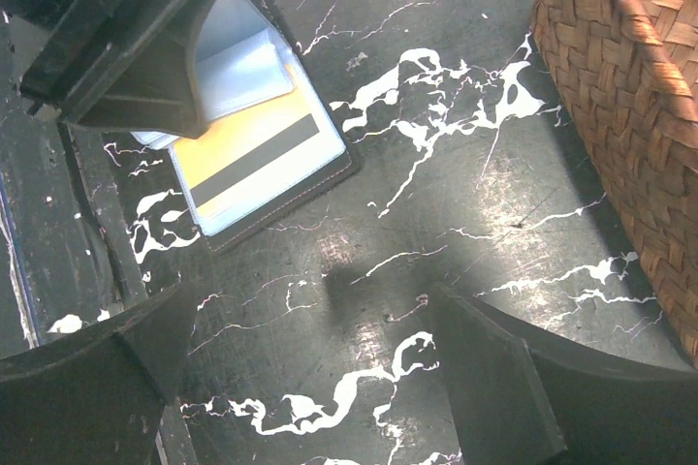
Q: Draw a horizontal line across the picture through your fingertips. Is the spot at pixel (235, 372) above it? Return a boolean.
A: false
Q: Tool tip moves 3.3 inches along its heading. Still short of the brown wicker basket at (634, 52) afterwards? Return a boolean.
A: false
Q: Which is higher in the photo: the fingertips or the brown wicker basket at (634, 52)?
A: the brown wicker basket at (634, 52)
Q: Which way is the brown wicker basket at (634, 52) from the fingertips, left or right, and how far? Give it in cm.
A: 10.1 centimeters to the right
